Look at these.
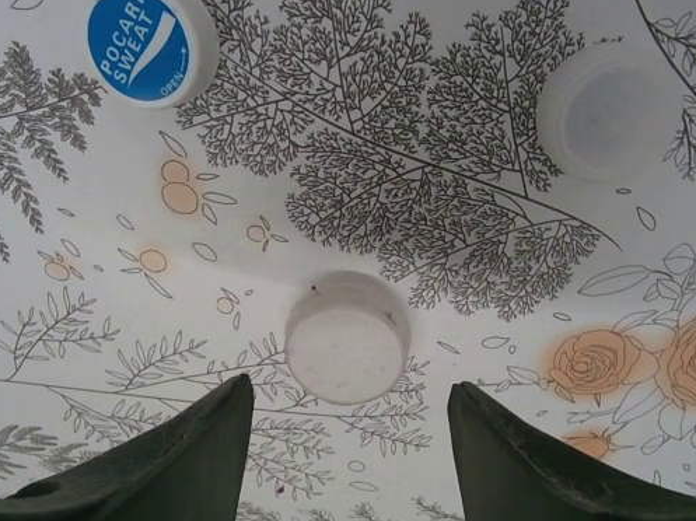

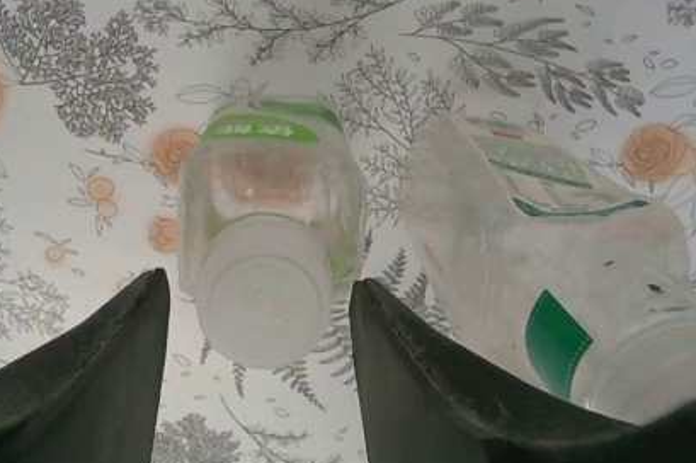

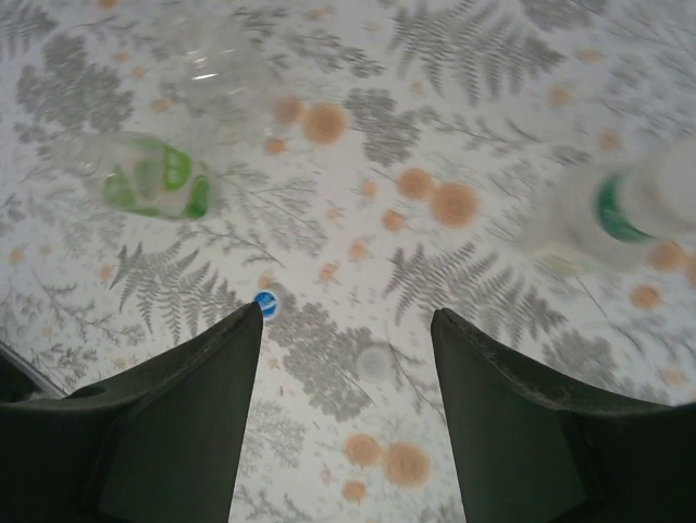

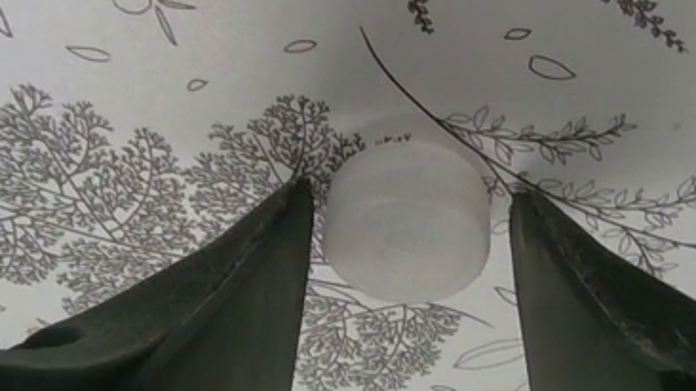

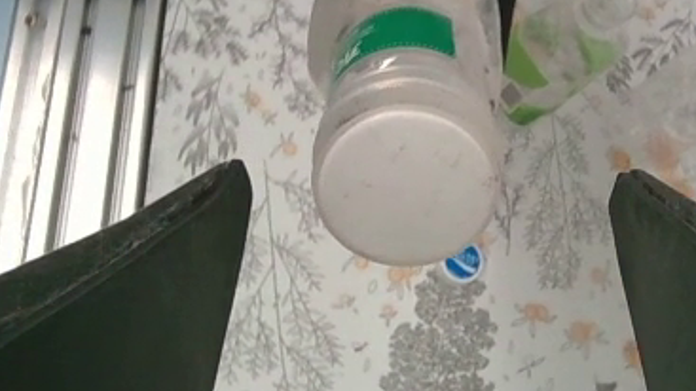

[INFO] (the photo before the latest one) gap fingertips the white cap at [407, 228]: 1.3 cm
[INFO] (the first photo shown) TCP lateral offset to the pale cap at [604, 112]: right by 6.7 cm
